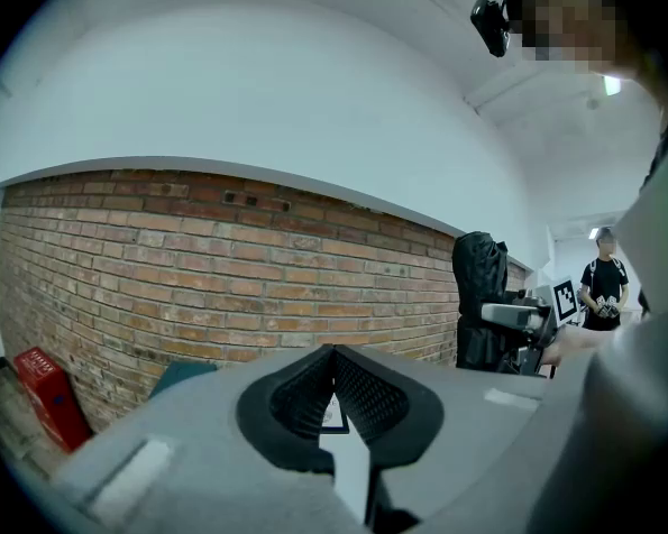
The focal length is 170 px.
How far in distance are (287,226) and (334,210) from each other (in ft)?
0.612

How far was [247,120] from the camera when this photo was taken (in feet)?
1.219

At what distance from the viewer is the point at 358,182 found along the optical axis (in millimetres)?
502

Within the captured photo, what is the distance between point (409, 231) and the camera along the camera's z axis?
76.3 cm

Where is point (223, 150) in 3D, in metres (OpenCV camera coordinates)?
(-0.300, -0.319, 0.357)

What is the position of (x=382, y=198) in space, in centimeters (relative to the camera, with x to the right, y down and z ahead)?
(16.3, -23.2, 53.5)

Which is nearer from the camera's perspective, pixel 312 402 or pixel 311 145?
pixel 312 402

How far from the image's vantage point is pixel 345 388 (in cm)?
8.5

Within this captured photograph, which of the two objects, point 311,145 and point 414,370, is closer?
point 414,370

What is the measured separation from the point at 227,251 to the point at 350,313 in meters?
0.501

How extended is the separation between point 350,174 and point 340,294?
42.3 centimetres

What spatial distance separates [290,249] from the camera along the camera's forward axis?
1.868 ft

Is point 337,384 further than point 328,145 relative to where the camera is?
No

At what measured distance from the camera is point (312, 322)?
59.7cm

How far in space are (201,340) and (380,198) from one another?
2.536ft

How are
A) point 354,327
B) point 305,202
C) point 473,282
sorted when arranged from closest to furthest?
point 473,282, point 305,202, point 354,327

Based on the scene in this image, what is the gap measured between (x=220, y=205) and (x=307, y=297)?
1.433 feet

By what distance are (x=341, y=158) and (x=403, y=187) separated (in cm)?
25.4

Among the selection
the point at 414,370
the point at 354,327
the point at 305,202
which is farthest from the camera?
the point at 354,327

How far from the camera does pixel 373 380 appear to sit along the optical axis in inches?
2.59

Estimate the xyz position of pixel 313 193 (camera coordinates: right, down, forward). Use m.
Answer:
(-0.075, -0.275, 0.597)

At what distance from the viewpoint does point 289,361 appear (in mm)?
79

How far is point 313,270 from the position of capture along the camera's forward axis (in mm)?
600
